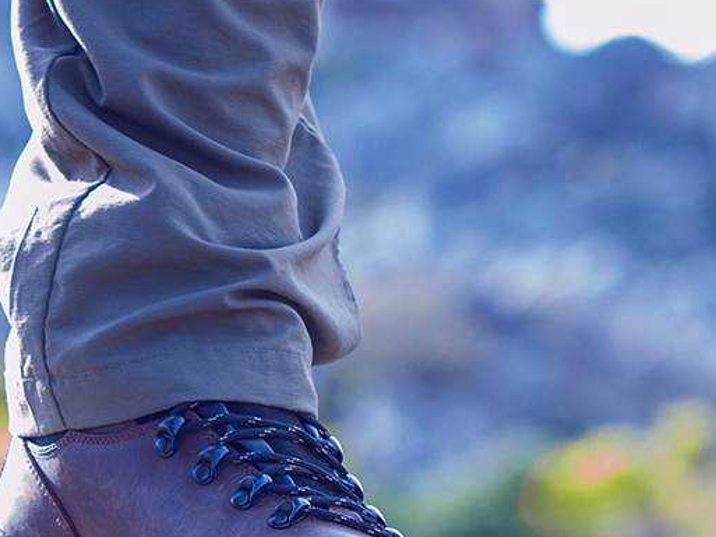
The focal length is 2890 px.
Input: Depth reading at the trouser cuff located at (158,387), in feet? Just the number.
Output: 4.6
